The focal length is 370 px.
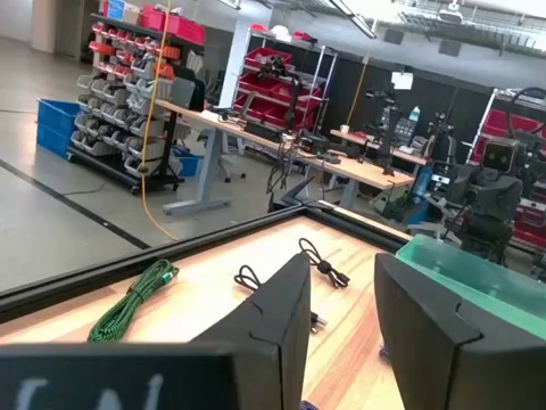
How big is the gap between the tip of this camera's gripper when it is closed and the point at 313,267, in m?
0.49

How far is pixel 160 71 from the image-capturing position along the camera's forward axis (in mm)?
2848

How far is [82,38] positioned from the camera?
19.124 feet

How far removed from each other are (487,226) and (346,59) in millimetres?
4758

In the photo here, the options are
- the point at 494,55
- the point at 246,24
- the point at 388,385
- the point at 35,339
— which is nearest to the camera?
the point at 35,339

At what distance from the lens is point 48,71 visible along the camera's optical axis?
220.59 inches

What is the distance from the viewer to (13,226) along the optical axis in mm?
2284

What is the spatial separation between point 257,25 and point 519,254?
4.42 meters

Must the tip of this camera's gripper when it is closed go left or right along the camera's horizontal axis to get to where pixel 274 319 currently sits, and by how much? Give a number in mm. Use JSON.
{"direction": "left", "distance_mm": 21}

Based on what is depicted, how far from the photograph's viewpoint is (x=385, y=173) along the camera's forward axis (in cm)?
230.9

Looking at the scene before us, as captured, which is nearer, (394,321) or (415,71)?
(394,321)

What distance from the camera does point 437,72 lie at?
4.43 m

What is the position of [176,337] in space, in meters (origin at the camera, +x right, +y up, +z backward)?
(-0.093, -0.130, -0.371)

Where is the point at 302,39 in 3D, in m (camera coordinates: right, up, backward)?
(0.406, 2.259, -5.020)

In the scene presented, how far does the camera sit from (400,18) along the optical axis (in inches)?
175.67

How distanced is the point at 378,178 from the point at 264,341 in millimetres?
2112

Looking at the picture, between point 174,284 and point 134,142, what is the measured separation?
2850 millimetres

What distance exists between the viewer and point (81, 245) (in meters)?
2.26

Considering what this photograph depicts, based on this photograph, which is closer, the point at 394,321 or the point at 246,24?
the point at 394,321

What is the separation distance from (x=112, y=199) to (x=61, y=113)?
1.17 m

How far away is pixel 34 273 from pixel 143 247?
591 mm

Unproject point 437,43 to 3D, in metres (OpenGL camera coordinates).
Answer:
(2.045, 2.005, -4.389)

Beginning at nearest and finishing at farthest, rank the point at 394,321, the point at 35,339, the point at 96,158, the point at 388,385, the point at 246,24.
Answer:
the point at 394,321, the point at 35,339, the point at 388,385, the point at 96,158, the point at 246,24

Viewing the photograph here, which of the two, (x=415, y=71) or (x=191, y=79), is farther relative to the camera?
(x=415, y=71)

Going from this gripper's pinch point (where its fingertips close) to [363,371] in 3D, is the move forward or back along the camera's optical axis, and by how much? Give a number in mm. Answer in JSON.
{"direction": "forward", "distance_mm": 272}

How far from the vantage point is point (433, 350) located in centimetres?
6.4

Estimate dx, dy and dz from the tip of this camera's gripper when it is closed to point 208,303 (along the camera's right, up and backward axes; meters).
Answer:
(-0.095, -0.094, -0.329)
